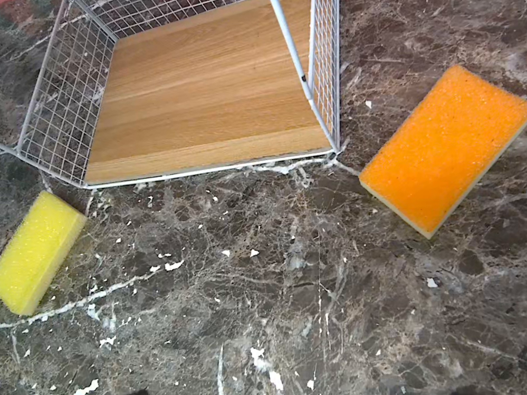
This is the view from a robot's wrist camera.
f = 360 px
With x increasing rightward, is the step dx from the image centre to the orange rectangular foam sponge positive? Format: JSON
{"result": "yes"}
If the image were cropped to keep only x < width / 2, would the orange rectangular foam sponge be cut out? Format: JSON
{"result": "yes"}
